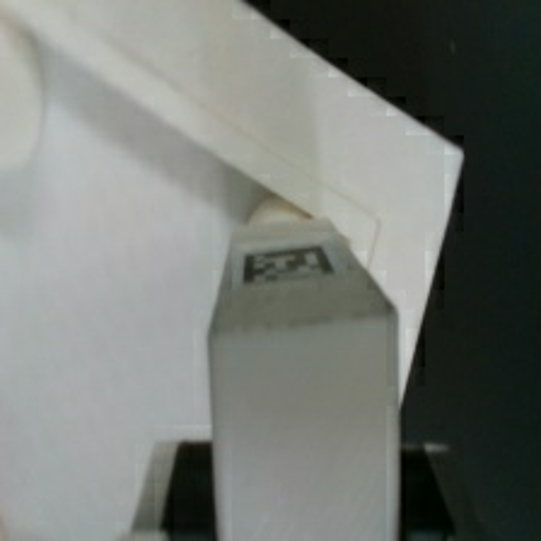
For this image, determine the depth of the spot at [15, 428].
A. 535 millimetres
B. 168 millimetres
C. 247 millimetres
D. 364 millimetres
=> B. 168 millimetres
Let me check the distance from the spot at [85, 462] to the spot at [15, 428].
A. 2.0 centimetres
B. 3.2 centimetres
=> B. 3.2 centimetres
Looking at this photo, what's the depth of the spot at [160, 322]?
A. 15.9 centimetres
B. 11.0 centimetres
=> A. 15.9 centimetres
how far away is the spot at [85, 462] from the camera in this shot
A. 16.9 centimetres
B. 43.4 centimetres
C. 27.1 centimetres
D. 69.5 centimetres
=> A. 16.9 centimetres
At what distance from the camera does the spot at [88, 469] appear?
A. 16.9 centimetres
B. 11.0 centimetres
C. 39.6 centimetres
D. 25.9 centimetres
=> A. 16.9 centimetres
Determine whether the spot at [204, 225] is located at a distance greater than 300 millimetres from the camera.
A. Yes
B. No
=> B. No
